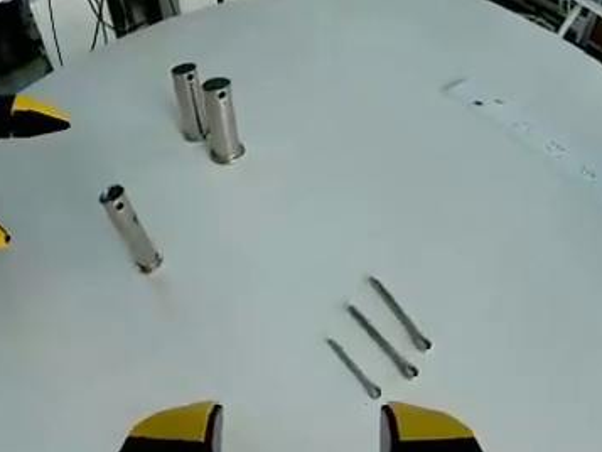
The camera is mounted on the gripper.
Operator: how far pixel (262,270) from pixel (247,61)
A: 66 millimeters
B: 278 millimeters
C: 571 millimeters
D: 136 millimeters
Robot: B
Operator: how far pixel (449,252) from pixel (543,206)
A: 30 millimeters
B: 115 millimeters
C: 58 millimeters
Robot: B
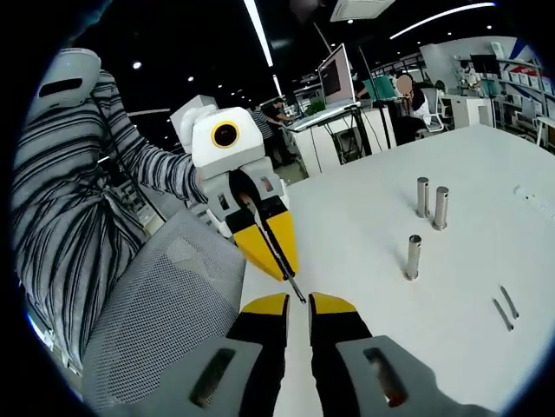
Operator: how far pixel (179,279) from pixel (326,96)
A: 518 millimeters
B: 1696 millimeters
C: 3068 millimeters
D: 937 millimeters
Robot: D
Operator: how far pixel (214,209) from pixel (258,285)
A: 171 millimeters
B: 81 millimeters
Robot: A
